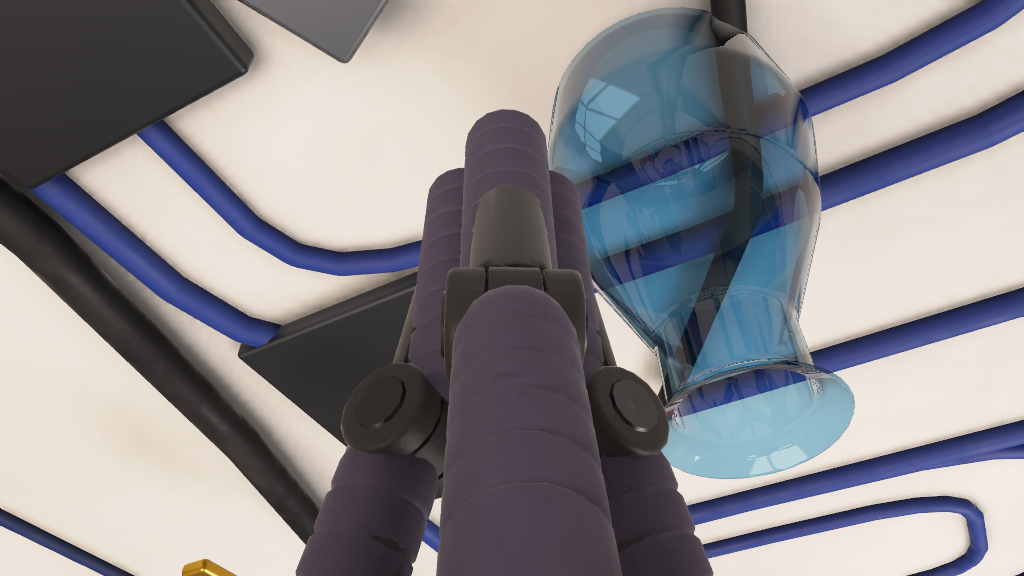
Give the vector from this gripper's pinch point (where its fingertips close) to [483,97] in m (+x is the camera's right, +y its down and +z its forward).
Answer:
(-0.010, -0.065, 0.179)

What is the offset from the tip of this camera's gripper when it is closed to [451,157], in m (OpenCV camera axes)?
(-0.025, -0.044, 0.199)

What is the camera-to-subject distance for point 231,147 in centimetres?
32.4

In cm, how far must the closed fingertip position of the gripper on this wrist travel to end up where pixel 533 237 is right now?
3.1

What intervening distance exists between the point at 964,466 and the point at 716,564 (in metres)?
0.20

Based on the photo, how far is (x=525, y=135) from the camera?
0.399 feet

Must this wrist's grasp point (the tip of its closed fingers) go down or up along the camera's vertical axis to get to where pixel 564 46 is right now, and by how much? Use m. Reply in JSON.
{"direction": "up", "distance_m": 0.080}

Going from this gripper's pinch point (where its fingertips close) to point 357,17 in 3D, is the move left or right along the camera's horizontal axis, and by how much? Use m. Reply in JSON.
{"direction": "left", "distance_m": 0.049}

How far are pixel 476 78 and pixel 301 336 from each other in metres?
0.17

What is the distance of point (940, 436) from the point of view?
48.7 cm

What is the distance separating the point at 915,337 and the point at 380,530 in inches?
15.25

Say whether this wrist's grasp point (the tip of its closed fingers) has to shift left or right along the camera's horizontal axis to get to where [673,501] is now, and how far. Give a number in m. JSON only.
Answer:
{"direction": "right", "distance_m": 0.022}

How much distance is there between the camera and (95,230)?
0.34m

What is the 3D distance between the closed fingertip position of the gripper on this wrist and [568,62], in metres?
0.19

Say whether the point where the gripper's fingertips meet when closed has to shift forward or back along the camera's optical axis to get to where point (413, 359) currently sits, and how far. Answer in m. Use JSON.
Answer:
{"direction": "back", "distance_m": 0.024}

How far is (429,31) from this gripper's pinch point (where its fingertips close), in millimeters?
182

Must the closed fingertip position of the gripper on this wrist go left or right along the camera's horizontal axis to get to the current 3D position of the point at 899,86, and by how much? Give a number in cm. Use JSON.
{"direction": "right", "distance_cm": 15.8}

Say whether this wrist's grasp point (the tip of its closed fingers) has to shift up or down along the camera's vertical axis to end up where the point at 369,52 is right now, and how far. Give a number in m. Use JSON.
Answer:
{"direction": "up", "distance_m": 0.078}

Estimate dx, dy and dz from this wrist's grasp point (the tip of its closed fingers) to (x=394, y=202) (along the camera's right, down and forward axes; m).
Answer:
(-0.052, -0.026, 0.216)

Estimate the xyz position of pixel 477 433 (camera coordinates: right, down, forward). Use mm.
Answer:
(-3, 12, 63)
